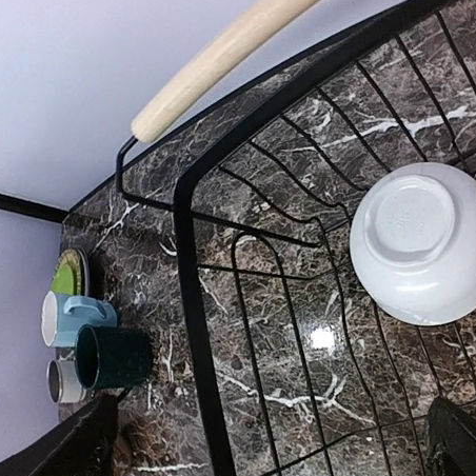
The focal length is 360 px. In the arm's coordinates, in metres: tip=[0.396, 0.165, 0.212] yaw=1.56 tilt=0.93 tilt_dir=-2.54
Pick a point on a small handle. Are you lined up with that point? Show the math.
Small handle: at (284, 2)
Where the gripper would land if it went straight down: (434, 362)
Gap right in the picture ≈ 0.004 m
Gap up in the picture ≈ 0.164 m
Picture right, in the arm's axes = (cos(yaw), sin(yaw)) = (cos(1.56), sin(1.56)) = (0.011, 1.000)
Picture up, in the arm's axes = (-sin(yaw), cos(yaw)) = (-1.000, 0.011)
Move = gap right × picture right + gap up × picture up = 0.004 × (0.011, 1.000) + 0.164 × (-1.000, 0.011) = (-0.164, 0.006) m
New position = tip + move = (0.396, 0.165) + (-0.164, 0.006) = (0.232, 0.171) m
Distance to move = √((-0.164)² + 0.006²) = 0.164 m
Lined up (within 0.02 m)? 0.164 ≥ 0.02, so no
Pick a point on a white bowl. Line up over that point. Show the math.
White bowl: at (430, 236)
Where the gripper would land if it went straight down: (434, 362)
Gap right in the picture ≈ 0.022 m
Gap up in the picture ≈ 0.077 m
Picture right, in the arm's axes = (cos(yaw), sin(yaw)) = (cos(1.56), sin(1.56)) = (0.011, 1.000)
Picture up, in the arm's axes = (-sin(yaw), cos(yaw)) = (-1.000, 0.011)
Move = gap right × picture right + gap up × picture up = 0.022 × (0.011, 1.000) + 0.077 × (-1.000, 0.011) = (-0.077, 0.023) m
New position = tip + move = (0.396, 0.165) + (-0.077, 0.023) = (0.319, 0.188) m
Distance to move = √((-0.077)² + 0.023²) = 0.080 m
Lined up already (within 0.02 m)? 0.080 ≥ 0.02, so no
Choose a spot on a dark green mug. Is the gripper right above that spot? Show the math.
Dark green mug: at (114, 357)
Where the gripper would land if it went straight down: (434, 362)
Gap right in the picture ≈ -0.362 m
Gap up in the picture ≈ -0.009 m
Picture right, in the arm's axes = (cos(yaw), sin(yaw)) = (cos(1.56), sin(1.56)) = (0.011, 1.000)
Picture up, in the arm's axes = (-sin(yaw), cos(yaw)) = (-1.000, 0.011)
Move = gap right × picture right + gap up × picture up = -0.362 × (0.011, 1.000) + (-0.009) × (-1.000, 0.011) = (0.005, -0.362) m
New position = tip + move = (0.396, 0.165) + (0.005, -0.362) = (0.401, -0.197) m
Distance to move = √(0.005² + (-0.362)²) = 0.362 m
Lined up (within 0.02 m)? 0.362 ≥ 0.02, so no
